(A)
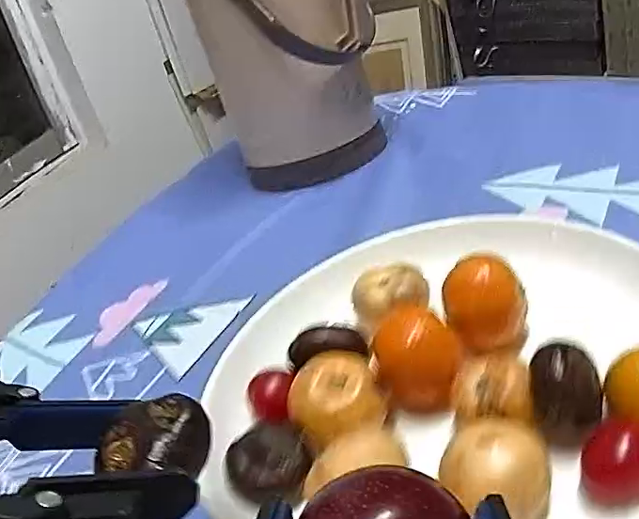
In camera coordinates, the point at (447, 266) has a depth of 13.8 inches.
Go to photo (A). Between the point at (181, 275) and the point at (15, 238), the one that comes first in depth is the point at (181, 275).
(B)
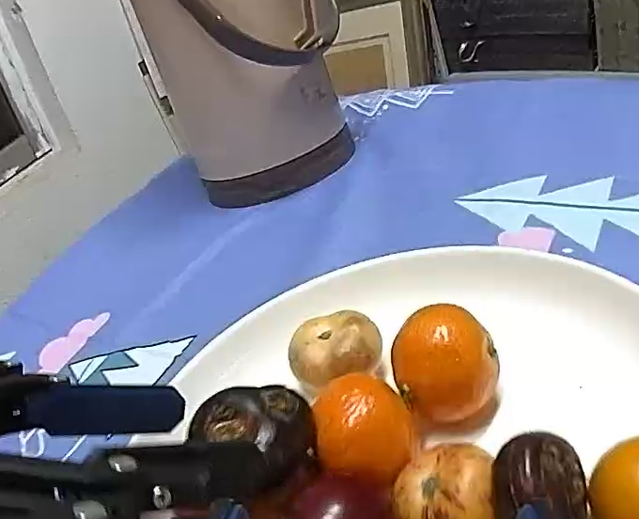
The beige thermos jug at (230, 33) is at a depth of 17.2 inches.
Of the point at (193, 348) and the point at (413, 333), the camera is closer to the point at (413, 333).
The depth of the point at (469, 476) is 6.8 inches.
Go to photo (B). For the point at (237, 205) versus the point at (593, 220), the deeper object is the point at (237, 205).
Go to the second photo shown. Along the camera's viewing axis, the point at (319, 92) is 20.6 inches out.
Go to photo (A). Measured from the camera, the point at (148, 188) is 63.0 inches away.
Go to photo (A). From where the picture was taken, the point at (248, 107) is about 22.5 inches away.
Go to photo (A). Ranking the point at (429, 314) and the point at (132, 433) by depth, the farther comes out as the point at (429, 314).
